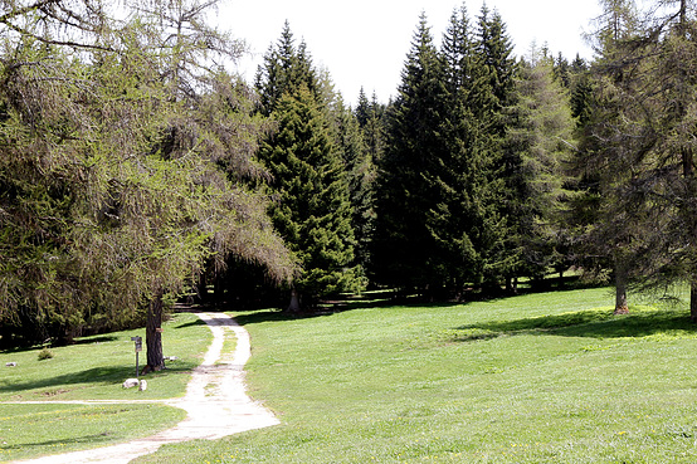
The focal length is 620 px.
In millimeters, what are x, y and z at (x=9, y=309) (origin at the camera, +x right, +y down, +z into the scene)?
(-5301, 1219, 9784)

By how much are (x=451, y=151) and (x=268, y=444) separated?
116 ft

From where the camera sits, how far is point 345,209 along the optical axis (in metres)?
45.4

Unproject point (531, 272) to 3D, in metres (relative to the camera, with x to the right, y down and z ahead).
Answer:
(13.51, 2.97, 45.06)

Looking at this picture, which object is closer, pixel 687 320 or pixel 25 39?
pixel 25 39

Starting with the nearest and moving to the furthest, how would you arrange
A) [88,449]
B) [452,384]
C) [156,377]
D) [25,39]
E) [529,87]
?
[25,39] → [88,449] → [452,384] → [156,377] → [529,87]

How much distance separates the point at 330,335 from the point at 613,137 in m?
16.6

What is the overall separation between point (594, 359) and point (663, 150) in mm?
9082

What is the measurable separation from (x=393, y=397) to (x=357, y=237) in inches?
1478

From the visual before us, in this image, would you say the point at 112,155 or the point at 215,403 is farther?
the point at 215,403

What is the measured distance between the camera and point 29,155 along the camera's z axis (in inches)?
347

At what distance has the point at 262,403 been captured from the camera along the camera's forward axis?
55.3 feet

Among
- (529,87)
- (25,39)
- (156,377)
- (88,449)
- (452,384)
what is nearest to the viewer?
(25,39)

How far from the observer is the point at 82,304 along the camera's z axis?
10.6 m

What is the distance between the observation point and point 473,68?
4453cm

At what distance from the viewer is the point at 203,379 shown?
2171 cm

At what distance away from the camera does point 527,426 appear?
9.11 meters

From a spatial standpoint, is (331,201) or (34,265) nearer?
(34,265)

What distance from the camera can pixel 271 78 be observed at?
5034 centimetres

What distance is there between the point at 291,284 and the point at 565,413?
33.9 metres

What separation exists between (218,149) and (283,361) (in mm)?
8600

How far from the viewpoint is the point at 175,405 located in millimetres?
16979

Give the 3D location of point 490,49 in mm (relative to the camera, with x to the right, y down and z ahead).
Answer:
(11249, -14496, 48444)
